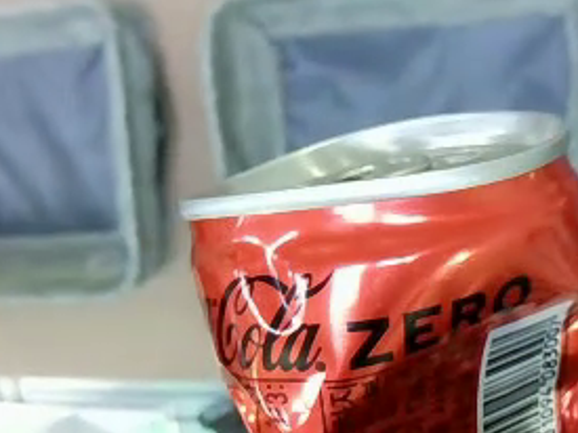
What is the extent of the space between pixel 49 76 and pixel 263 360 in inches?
22.27

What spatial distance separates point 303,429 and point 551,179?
0.046 m

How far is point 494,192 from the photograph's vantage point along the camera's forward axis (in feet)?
0.296

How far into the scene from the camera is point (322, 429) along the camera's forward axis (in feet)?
0.321

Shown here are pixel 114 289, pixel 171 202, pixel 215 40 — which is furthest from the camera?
pixel 171 202

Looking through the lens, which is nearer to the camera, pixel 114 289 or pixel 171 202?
pixel 114 289

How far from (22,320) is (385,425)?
639mm

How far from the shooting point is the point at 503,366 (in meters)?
0.096

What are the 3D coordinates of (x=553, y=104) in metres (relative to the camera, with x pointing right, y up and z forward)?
(0.193, 0.085, 0.541)

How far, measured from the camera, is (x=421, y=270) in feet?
0.298

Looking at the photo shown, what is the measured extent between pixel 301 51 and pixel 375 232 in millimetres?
492

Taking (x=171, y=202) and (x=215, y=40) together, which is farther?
(x=171, y=202)

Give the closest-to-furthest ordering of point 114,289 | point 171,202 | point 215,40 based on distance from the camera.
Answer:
1. point 215,40
2. point 114,289
3. point 171,202

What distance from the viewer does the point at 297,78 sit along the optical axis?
0.571m

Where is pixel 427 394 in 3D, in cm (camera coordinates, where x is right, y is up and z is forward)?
(1.7, -2.3, 9.5)

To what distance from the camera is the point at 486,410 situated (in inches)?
3.83

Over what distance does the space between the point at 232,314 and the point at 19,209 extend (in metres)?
0.591

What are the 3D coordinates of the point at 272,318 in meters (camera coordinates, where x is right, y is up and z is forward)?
(-0.002, -0.013, 0.098)

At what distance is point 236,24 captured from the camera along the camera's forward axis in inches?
21.55

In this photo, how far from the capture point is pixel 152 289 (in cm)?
64.2

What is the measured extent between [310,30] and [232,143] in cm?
10.1

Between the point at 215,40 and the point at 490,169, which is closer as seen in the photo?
the point at 490,169

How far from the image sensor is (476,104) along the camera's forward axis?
0.553 meters
